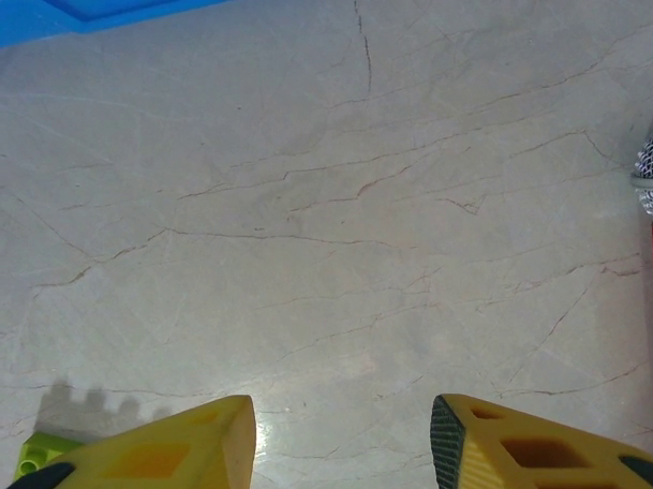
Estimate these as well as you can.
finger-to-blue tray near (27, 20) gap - 16.7 centimeters.
